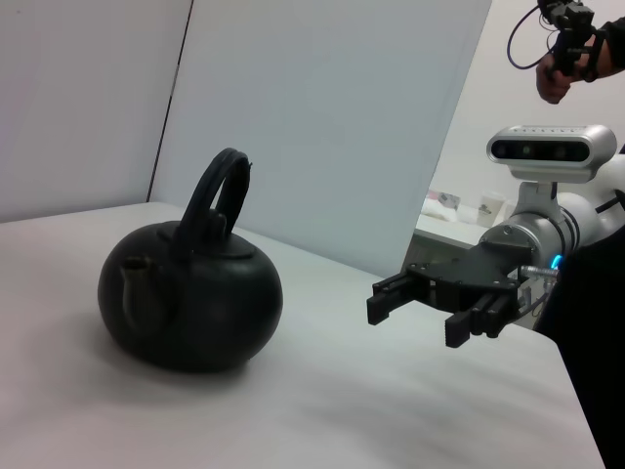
Where along the depth axis is the point at (205, 377), counting from the camera in m? Answer: I'd estimate 0.417 m.
Which is at less depth: the point at (462, 374) or the point at (547, 204)? Answer: Should be the point at (547, 204).
How far does the camera sit from the point at (492, 100) in m? Answer: The point at (492, 100) sits about 2.396 m away.
Give the depth of the point at (545, 455) relative to the camera. Measure in m. Answer: That's 0.446 m.
Tell me how far into the scene the point at (408, 27) sits, measured from the camera. Measure in m. Answer: Close to 0.796 m.
what depth is the point at (71, 442) at
Measure in m. Answer: It's roughly 0.312 m from the lens.
